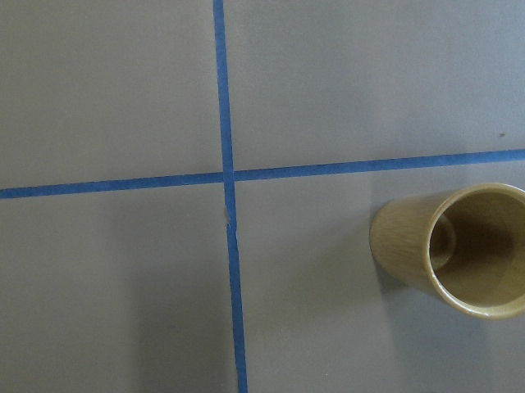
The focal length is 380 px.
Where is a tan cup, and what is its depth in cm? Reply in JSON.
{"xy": [451, 243], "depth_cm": 34.4}
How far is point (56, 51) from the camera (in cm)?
37.3
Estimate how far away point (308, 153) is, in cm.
36.3
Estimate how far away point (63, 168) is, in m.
0.37
